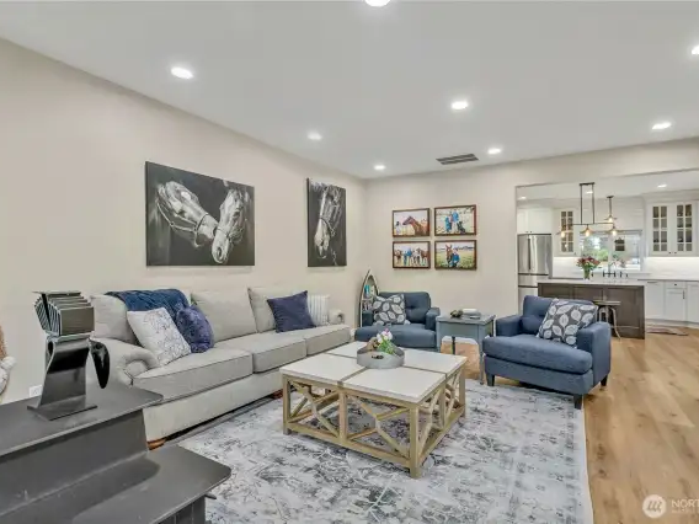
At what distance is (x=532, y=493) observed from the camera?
2070 mm

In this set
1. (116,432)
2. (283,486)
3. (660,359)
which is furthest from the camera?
(660,359)

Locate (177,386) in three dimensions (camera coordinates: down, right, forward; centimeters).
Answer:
(86, -118, 274)

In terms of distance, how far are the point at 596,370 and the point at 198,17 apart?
13.2ft

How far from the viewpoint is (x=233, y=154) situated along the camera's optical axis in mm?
4393

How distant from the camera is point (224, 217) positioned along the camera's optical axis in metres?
4.25

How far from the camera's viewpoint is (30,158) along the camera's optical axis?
9.25ft

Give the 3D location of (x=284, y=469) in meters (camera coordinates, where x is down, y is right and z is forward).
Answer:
(1.26, -0.39, 2.38)

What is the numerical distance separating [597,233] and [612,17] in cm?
694

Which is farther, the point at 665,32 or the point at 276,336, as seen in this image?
the point at 276,336

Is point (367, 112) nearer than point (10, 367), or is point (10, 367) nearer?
point (10, 367)

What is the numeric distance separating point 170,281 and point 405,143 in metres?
3.05

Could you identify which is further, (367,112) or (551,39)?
(367,112)

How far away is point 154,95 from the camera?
348 centimetres

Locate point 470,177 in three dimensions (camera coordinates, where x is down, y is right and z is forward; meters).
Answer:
(-1.28, 1.85, 5.86)

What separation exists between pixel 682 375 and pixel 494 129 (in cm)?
338

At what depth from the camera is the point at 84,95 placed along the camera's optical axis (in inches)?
123

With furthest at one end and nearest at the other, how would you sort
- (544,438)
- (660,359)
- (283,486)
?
(660,359), (544,438), (283,486)

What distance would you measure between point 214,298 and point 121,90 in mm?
1962

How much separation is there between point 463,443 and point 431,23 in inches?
107

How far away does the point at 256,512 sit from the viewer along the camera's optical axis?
1.98 m

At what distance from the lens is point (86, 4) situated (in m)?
2.27

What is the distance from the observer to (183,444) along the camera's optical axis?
274 centimetres
